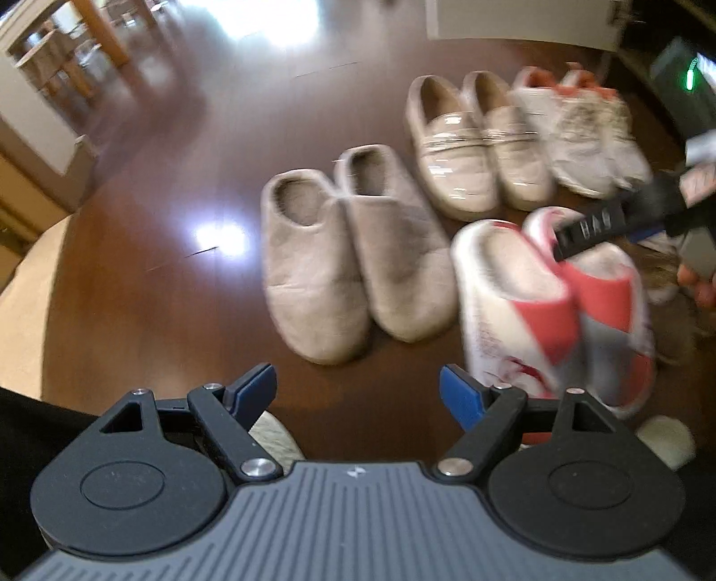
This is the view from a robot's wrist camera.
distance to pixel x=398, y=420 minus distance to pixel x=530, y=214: -6 centimetres
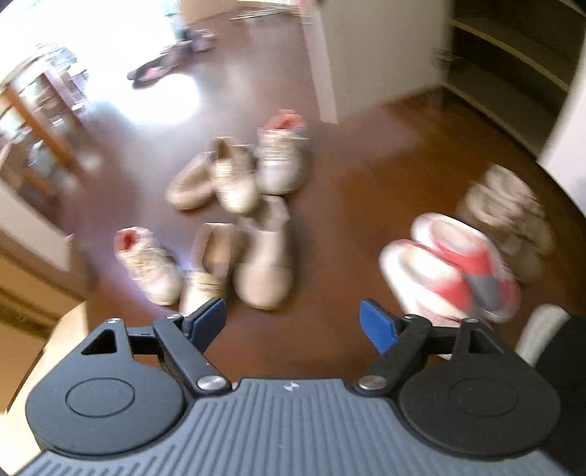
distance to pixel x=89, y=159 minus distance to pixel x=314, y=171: 38 centimetres
